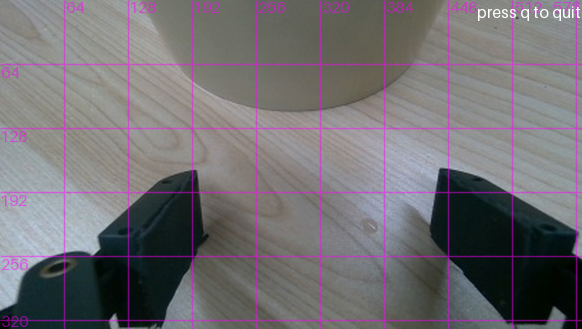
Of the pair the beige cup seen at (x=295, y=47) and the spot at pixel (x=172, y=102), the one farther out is the spot at pixel (x=172, y=102).
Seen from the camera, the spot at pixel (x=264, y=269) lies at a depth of 9 centimeters.
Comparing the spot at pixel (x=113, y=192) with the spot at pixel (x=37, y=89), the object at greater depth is the spot at pixel (x=37, y=89).
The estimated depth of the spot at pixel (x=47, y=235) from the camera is 10 centimeters.
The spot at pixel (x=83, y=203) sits 11 centimeters from the camera.
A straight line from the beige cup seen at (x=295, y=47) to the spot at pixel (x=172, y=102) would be 6 centimeters long.
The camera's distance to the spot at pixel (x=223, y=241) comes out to 10 centimeters.
